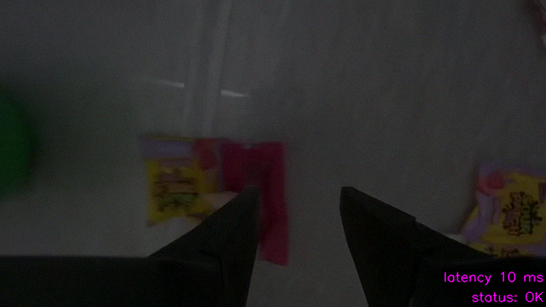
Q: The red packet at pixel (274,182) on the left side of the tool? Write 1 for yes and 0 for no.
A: 1
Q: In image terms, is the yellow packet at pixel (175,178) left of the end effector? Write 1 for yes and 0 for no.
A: 1
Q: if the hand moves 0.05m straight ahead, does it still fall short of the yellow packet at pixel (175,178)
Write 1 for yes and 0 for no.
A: 1
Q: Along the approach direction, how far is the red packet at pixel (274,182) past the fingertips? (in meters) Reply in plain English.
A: Close to 0.117m.
